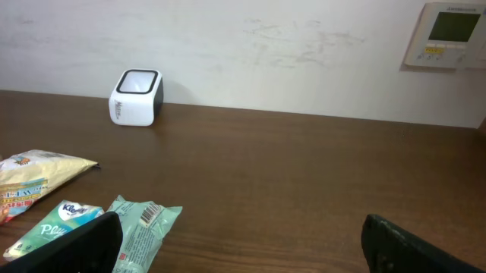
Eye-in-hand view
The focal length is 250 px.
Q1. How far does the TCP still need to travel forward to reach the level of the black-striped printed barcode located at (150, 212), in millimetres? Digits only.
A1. 135

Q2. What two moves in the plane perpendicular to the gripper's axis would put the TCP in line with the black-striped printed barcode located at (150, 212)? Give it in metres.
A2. 0.098 to the left, then 0.116 down

